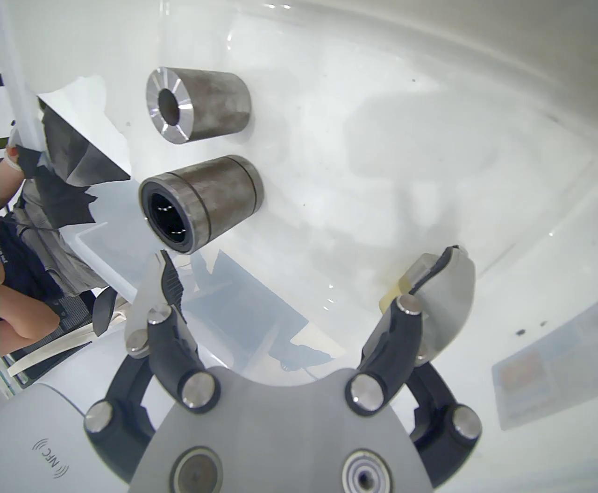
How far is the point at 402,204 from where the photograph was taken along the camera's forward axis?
0.429ft

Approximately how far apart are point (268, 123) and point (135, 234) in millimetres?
155

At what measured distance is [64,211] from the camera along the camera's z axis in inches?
6.47

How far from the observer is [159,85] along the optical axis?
4.51 inches

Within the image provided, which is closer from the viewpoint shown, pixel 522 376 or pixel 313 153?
pixel 522 376

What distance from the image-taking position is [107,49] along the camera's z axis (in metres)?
0.186

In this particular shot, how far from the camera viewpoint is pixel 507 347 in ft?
0.444

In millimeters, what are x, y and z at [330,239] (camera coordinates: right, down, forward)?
(30, 1, 168)

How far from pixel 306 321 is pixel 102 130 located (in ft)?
1.037

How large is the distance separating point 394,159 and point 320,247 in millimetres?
82

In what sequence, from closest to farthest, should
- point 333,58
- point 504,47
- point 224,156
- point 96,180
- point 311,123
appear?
1. point 504,47
2. point 333,58
3. point 311,123
4. point 224,156
5. point 96,180

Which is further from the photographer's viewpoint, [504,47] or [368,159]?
[368,159]

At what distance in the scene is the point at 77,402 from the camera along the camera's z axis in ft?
0.688

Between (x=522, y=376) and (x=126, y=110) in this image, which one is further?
(x=126, y=110)

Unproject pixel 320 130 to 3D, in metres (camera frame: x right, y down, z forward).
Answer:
(0.018, -0.065, 0.134)

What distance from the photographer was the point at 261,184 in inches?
6.83

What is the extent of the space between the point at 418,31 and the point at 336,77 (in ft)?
0.136

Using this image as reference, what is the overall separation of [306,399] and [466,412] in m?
0.054

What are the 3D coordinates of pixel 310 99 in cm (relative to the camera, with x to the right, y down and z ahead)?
(1.2, -8.1, 12.8)

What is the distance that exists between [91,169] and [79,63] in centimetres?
29.5

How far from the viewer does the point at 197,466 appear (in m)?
0.044

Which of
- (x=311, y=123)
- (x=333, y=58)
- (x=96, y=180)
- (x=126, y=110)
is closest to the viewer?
(x=333, y=58)

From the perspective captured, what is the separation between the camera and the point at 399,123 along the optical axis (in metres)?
0.112
